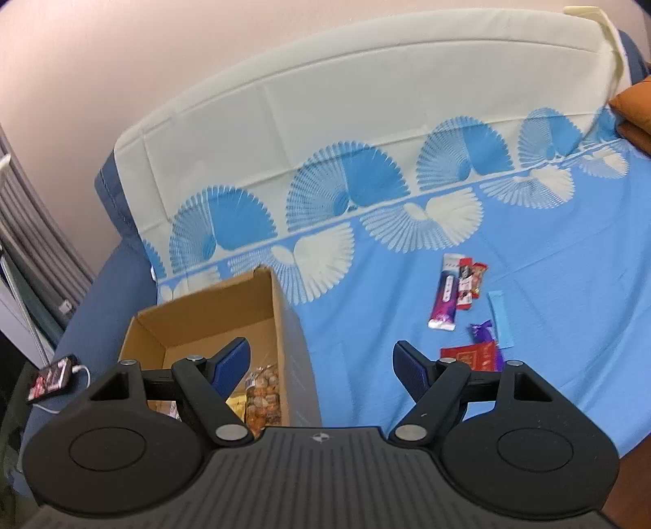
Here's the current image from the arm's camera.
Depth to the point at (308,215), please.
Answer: about 64.2 cm
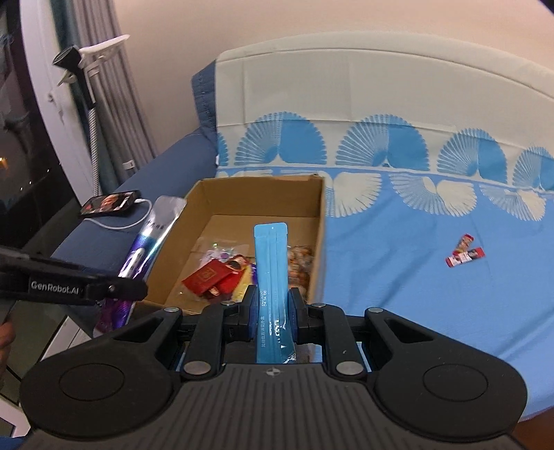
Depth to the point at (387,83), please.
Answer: about 57.9 cm
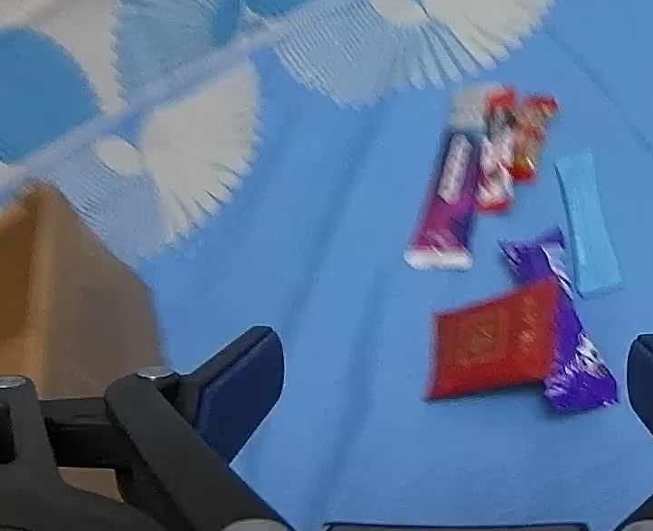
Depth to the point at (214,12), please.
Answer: about 60.1 cm
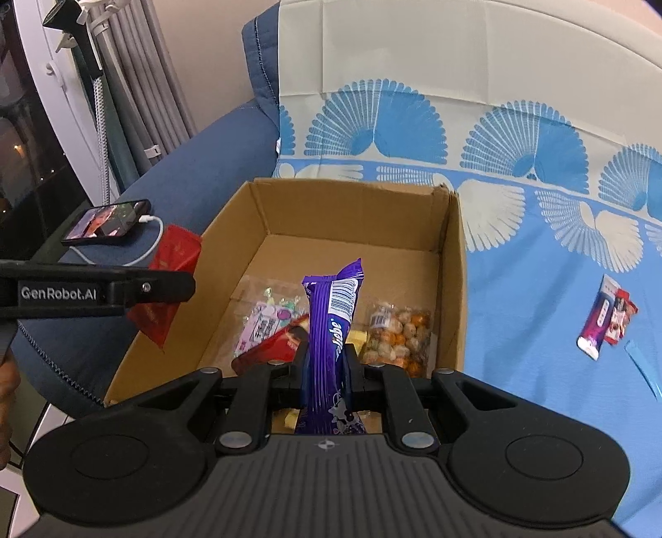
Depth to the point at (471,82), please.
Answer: about 42.5 cm
